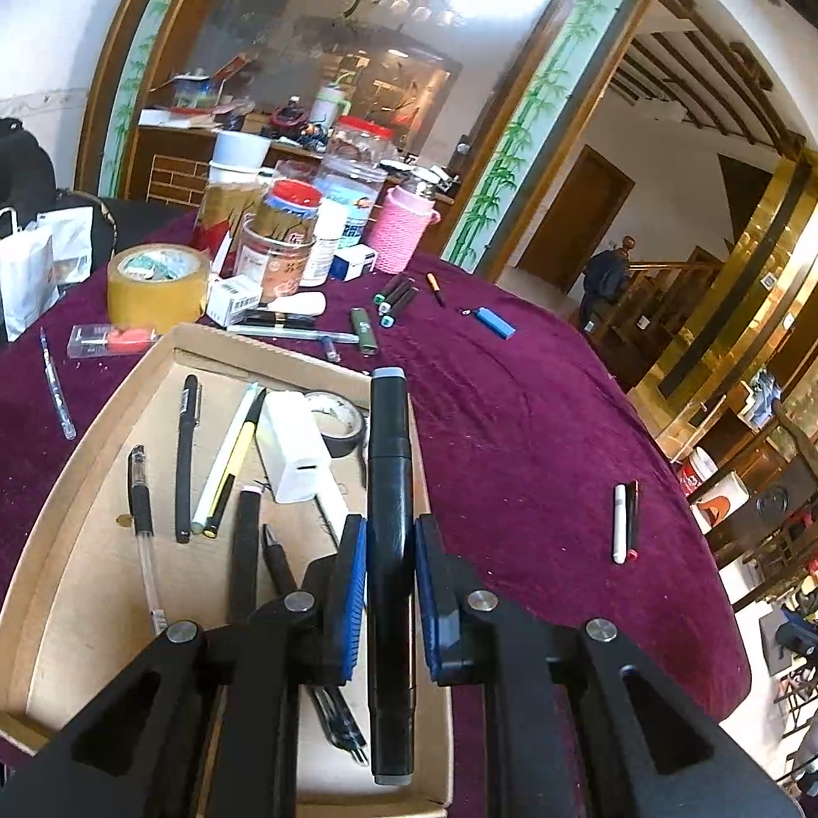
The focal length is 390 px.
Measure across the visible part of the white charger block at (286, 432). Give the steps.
True span: about 7.5 cm
Edge pixels: (273, 390), (309, 501)
Span in the image = sqrt((309 - 273)^2 + (501 - 390)^2) = 117 px
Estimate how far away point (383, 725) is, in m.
0.085
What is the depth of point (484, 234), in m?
1.391
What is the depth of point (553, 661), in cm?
6.1
